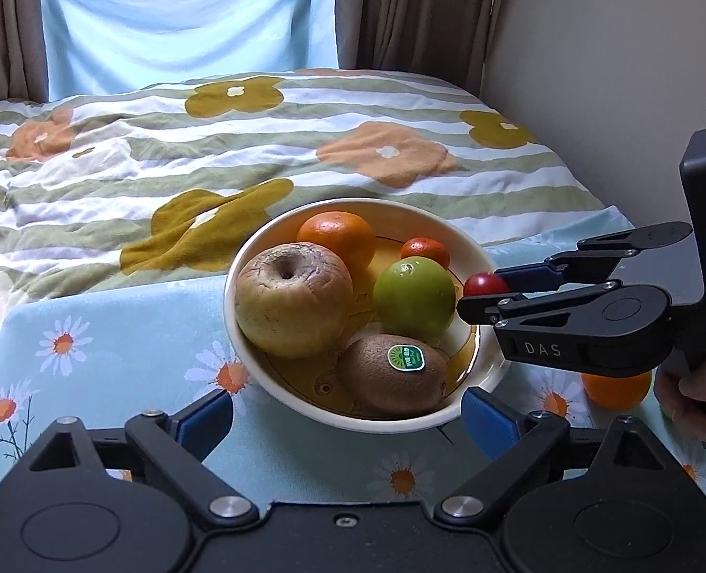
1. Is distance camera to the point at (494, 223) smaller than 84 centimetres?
Yes
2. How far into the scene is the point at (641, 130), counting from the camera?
About 73.0 centimetres.
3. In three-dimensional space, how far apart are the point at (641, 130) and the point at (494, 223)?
I get 55.0 centimetres.
